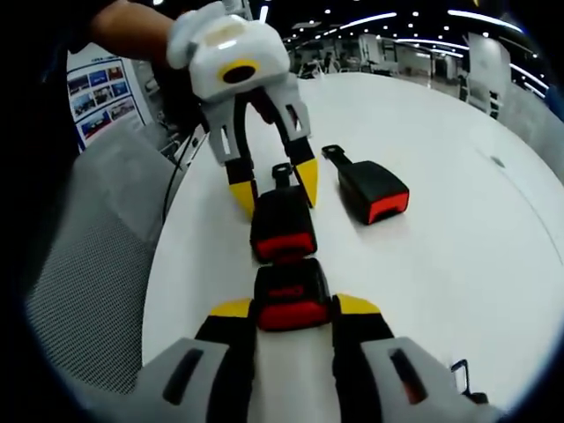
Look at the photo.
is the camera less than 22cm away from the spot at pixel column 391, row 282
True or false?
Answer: True
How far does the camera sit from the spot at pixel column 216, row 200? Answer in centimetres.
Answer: Roughly 23.8cm.
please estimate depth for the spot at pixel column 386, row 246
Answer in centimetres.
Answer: It's roughly 14.1cm from the lens.
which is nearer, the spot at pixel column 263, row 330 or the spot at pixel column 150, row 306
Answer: It's the spot at pixel column 263, row 330.
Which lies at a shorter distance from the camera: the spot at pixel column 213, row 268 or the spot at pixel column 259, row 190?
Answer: The spot at pixel column 213, row 268 is closer to the camera.
